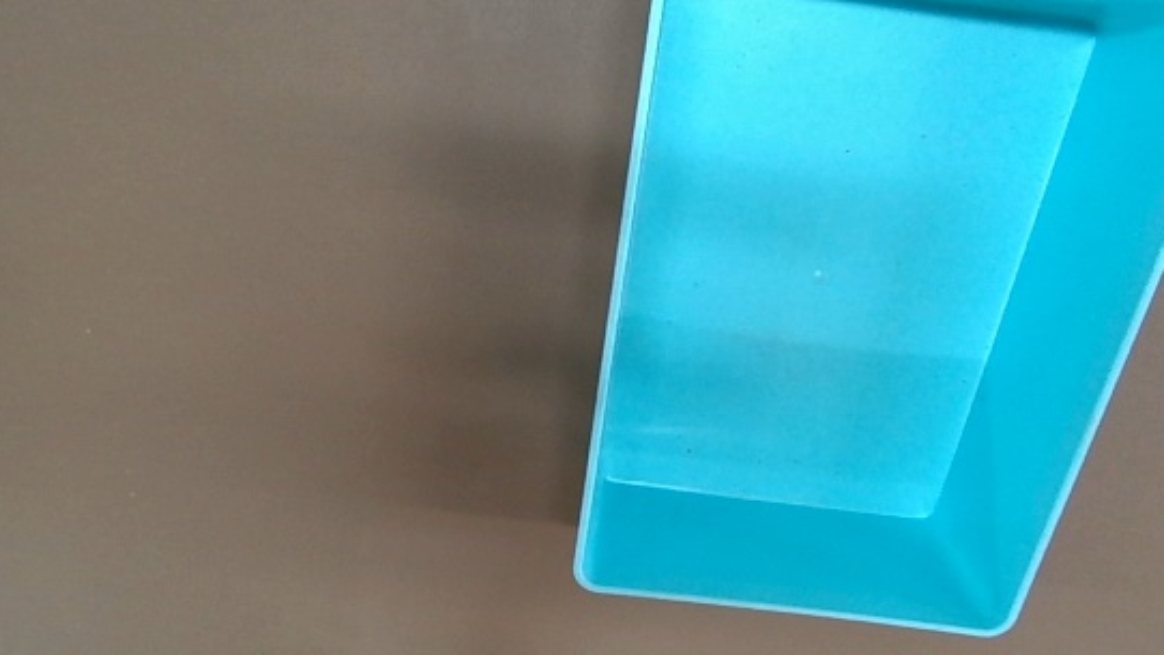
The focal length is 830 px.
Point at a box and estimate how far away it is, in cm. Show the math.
Location: (1130, 295)
Edges: (618, 251), (1142, 322)
Size in pixels = √((1142 - 618)² + (322 - 251)²) = 529 px
Real size ≈ 26.2 cm
Distance from the camera = focal length × real size / size in pixels = 830 × 26.2 / 529 = 41.1 cm
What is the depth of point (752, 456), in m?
0.529
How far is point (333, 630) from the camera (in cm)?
59.7
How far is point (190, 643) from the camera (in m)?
0.606
